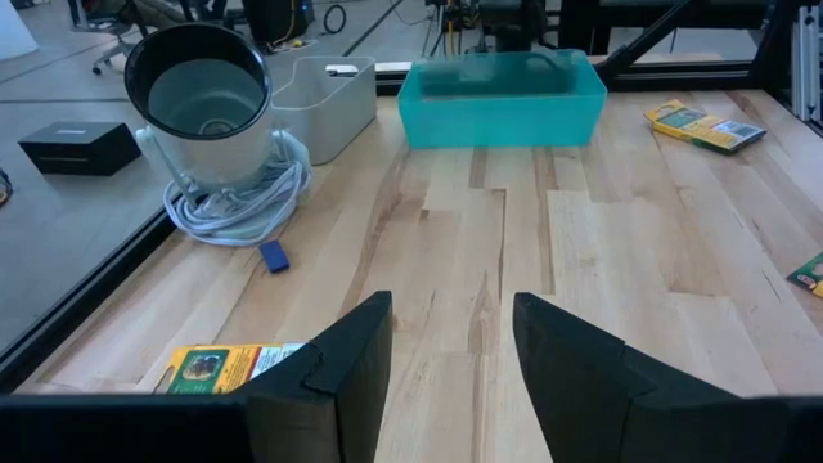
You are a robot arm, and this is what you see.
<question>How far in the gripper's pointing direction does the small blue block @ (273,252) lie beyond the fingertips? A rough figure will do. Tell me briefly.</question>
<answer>27 centimeters along the approach axis.</answer>
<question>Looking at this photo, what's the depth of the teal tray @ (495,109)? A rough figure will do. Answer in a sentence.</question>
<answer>The depth is 51 centimeters.</answer>
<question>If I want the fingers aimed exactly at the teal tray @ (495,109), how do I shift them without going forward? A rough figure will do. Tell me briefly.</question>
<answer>Just 9 centimeters right and 3 centimeters up.</answer>
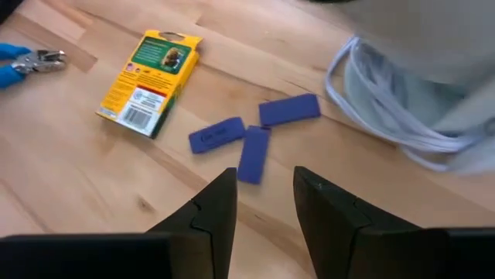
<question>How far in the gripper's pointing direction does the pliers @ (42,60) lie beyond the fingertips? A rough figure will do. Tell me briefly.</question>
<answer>22 centimeters along the approach axis.</answer>
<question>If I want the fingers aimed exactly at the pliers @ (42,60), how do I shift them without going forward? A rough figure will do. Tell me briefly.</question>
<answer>Just 26 centimeters left and 4 centimeters up.</answer>
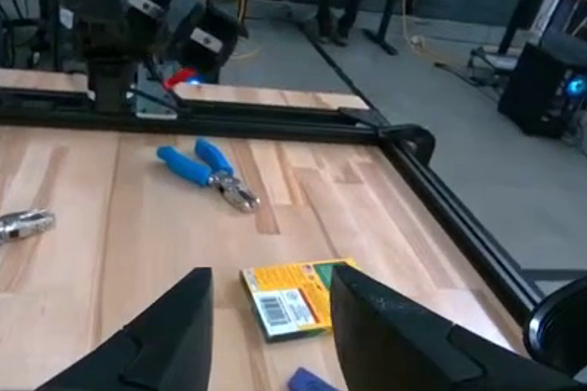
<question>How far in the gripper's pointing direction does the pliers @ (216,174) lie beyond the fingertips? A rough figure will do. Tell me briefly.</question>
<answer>41 centimeters along the approach axis.</answer>
